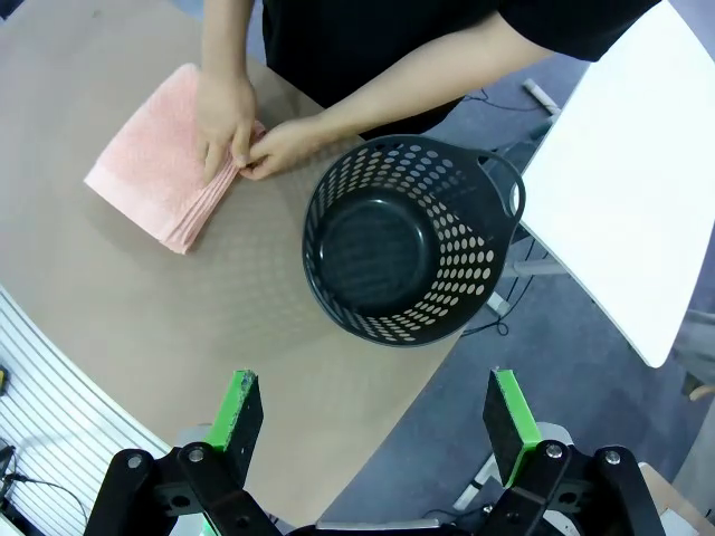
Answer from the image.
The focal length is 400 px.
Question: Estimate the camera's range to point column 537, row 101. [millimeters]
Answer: Roughly 1771 millimeters.

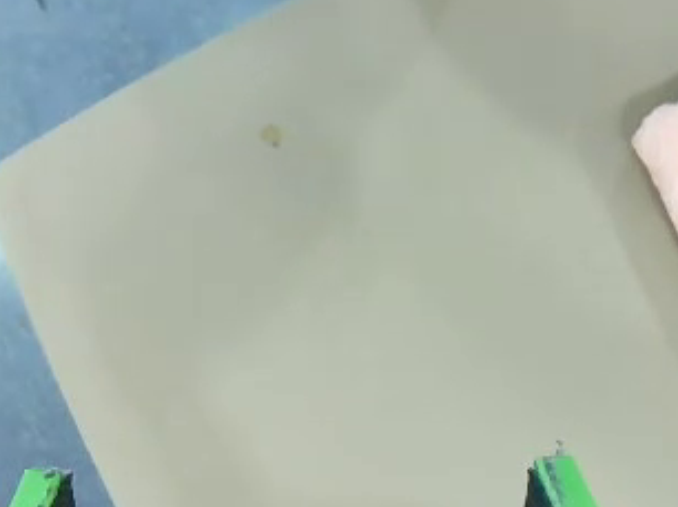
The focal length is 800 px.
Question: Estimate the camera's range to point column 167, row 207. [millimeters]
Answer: Roughly 666 millimeters.

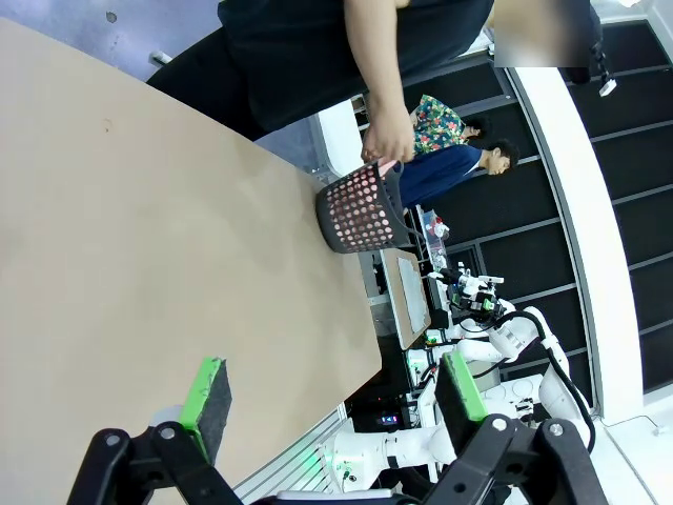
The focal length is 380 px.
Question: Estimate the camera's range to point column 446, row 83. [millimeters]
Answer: Roughly 4673 millimeters.

